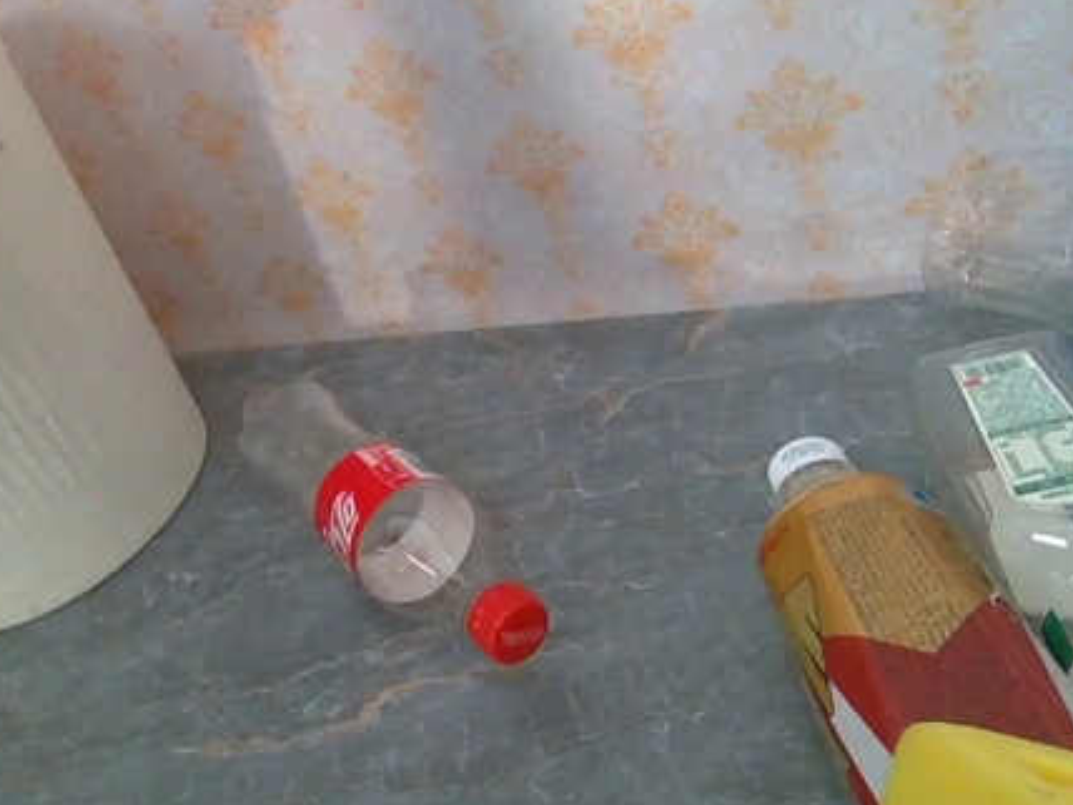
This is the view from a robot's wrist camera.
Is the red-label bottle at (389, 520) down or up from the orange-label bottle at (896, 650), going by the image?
Up
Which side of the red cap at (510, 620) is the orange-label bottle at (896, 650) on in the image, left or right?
Right
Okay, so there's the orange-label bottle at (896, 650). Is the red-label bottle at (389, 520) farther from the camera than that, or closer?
Farther
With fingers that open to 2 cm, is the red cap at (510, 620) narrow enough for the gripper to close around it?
No
